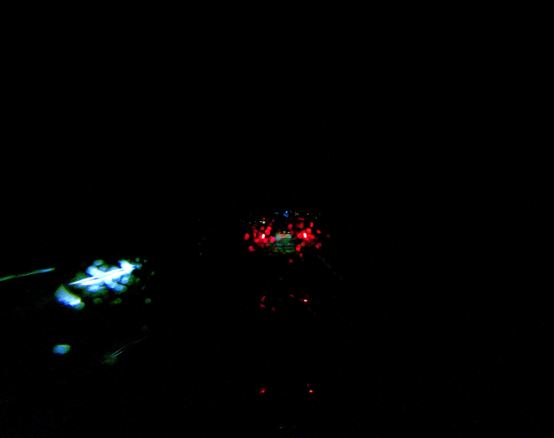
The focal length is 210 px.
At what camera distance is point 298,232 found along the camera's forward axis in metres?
7.39

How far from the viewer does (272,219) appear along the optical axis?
7375 millimetres

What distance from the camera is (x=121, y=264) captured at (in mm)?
4148

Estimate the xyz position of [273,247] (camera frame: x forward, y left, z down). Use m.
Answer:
(7.37, 0.27, 1.03)

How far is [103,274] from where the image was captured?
4064mm

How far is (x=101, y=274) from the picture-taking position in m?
4.07

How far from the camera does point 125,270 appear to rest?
13.6ft

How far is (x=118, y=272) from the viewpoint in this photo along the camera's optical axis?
4.04 meters

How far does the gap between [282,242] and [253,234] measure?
3.57 feet

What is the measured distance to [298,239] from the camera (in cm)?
737

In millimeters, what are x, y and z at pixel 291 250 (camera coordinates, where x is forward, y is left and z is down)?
(7337, -377, 1132)

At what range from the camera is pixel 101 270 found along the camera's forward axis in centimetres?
405

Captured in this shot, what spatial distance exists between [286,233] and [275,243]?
0.51 meters

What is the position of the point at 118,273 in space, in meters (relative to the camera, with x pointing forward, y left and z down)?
(4.00, 3.14, 1.06)
